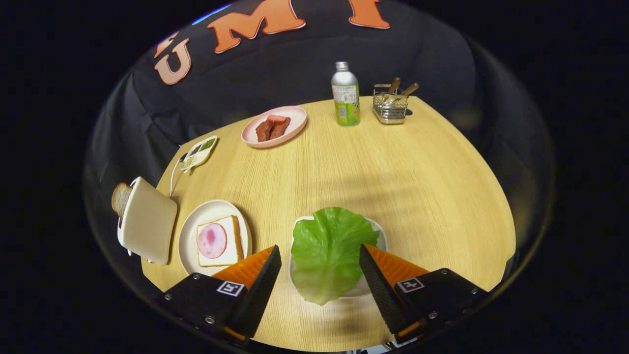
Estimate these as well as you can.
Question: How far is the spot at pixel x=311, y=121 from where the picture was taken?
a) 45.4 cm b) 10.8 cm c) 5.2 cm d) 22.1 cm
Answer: a

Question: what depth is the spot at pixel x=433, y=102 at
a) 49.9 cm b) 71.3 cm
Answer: a

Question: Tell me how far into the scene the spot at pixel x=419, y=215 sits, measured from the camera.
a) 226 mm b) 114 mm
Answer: a

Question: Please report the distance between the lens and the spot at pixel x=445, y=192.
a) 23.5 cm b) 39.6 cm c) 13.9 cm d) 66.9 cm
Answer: a

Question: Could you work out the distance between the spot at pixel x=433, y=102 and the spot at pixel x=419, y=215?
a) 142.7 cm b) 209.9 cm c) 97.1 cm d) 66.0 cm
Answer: d

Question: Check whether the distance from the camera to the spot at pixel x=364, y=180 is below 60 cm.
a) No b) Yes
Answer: b

